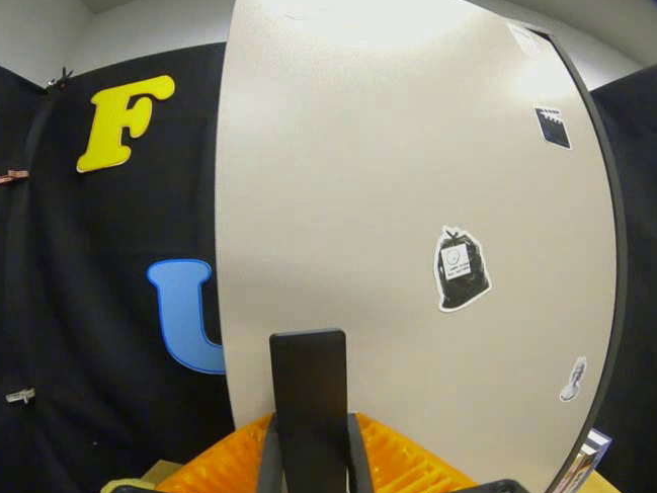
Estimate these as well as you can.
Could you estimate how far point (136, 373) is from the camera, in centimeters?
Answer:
59.8 cm
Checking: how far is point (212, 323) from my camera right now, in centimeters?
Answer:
62.4 cm
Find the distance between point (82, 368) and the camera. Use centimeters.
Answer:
57.5 cm
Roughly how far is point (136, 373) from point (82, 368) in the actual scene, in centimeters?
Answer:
15.8 cm
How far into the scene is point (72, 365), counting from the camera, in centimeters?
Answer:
57.0 cm
